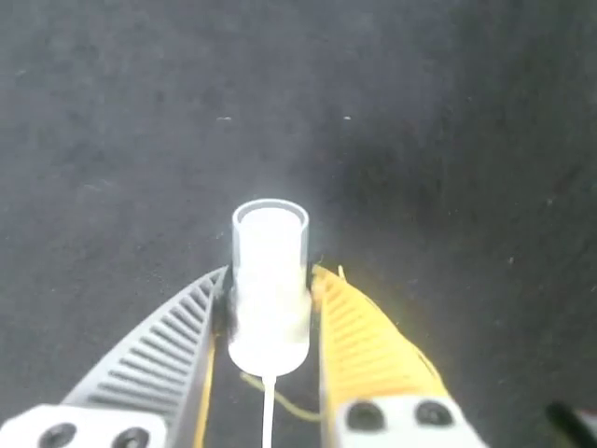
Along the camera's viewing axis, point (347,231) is 16.3 centimeters out.
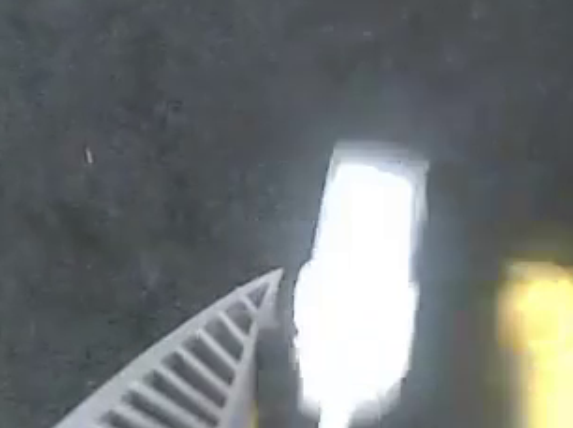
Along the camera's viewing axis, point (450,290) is 16.0 centimeters out.
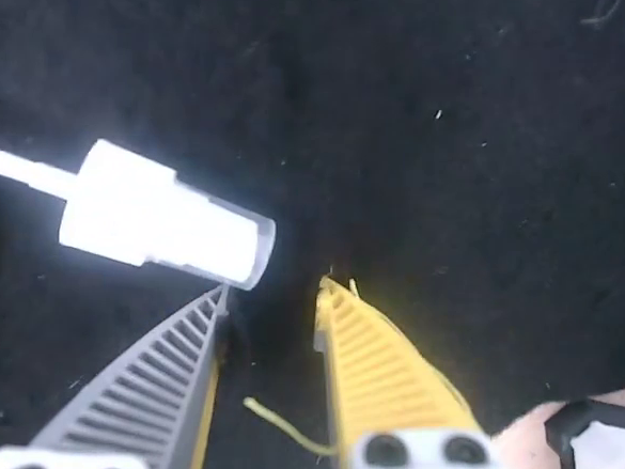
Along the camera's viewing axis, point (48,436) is 7.8 centimeters out.
